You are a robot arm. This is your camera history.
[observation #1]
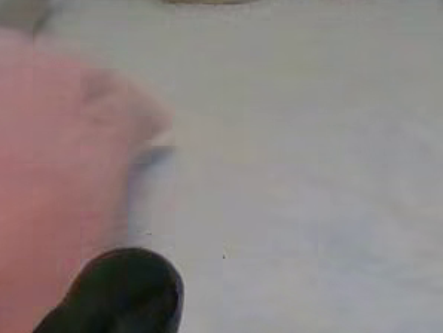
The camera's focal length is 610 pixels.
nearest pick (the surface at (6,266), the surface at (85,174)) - the surface at (6,266)
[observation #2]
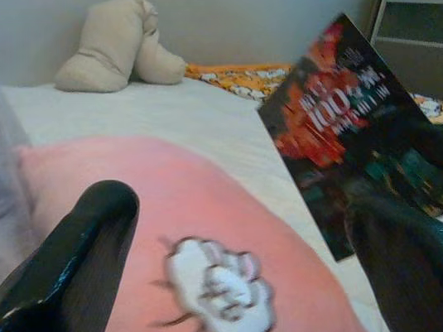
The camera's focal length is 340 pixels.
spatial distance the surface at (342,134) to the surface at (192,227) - 6.7 inches
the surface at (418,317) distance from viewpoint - 2.8 inches
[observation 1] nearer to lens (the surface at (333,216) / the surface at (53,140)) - the surface at (53,140)
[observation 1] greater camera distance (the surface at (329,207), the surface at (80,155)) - the surface at (329,207)
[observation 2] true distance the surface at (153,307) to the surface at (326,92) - 9.9 inches
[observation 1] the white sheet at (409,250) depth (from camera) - 17.7 inches
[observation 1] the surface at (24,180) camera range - 15.0 inches
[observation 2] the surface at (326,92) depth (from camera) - 13.1 inches
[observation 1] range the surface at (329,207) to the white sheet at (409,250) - 3.7 inches
